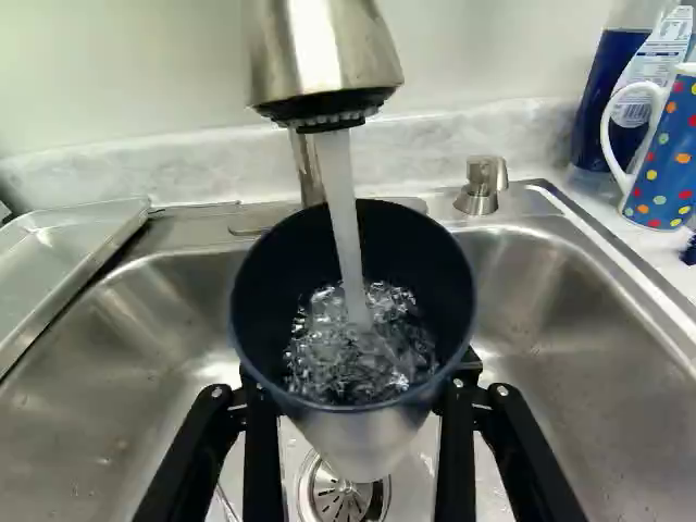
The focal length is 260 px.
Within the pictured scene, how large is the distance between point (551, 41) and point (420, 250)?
1.219 feet

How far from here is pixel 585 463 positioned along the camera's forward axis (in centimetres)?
25.1

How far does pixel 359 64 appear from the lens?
0.227 feet

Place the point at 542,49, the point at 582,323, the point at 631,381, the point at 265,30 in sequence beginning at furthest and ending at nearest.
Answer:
the point at 542,49 > the point at 582,323 > the point at 631,381 > the point at 265,30

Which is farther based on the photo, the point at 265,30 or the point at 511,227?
the point at 511,227

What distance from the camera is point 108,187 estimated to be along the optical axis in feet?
1.232

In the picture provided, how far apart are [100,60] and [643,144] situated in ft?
1.997

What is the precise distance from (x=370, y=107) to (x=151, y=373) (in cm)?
40.2

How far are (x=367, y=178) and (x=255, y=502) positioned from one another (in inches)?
14.45

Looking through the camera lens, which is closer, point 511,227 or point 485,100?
point 511,227

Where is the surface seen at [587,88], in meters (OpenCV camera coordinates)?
(0.252, -0.200, 0.271)

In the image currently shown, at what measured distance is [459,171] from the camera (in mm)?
371

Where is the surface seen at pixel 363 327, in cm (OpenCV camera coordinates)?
(0.3, 2.9, 13.3)

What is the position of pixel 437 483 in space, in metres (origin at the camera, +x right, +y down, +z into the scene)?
(0.027, 0.071, 0.085)

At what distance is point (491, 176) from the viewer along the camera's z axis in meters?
0.279

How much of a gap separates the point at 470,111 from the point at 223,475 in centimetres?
55.7

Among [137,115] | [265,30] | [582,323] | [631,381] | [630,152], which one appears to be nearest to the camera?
[265,30]

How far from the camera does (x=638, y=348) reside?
0.626 feet

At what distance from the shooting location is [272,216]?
33.5 centimetres

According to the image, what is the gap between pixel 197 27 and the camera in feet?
0.928

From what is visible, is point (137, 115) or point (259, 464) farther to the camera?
point (137, 115)

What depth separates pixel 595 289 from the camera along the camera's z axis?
224mm

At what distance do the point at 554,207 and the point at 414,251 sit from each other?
0.269 meters
